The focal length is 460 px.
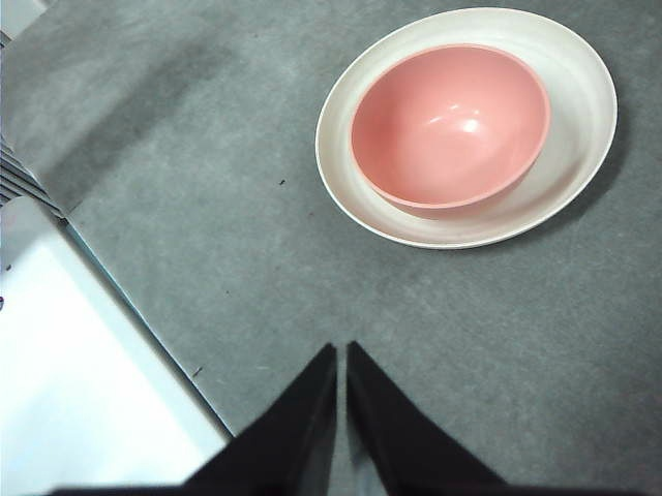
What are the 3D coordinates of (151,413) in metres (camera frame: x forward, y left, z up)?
(0.326, 0.131, -0.117)

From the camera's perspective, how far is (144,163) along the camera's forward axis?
43.4 cm

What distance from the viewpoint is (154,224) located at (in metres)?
0.399

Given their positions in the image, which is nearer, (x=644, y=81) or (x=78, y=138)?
(x=644, y=81)

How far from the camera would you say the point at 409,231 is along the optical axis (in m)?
0.314

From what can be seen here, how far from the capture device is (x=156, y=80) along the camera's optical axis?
1.572 feet

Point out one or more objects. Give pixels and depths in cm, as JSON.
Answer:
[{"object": "plate", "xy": [579, 135], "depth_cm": 30.2}, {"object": "bowl", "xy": [450, 124], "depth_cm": 35.0}]

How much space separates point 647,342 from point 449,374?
10.7 centimetres

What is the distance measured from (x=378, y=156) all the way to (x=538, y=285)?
0.138 metres

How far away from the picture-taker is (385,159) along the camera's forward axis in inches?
13.42

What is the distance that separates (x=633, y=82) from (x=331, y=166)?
0.219m

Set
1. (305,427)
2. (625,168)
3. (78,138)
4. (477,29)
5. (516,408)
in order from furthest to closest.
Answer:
(78,138) > (477,29) > (625,168) > (516,408) > (305,427)

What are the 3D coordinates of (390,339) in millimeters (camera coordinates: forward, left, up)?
(298, -33, -60)

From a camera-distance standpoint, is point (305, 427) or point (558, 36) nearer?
point (305, 427)

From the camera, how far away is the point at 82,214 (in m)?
0.431

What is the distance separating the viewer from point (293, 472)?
6.9 cm

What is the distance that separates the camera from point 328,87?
40.7cm

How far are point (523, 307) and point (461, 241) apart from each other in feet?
0.177
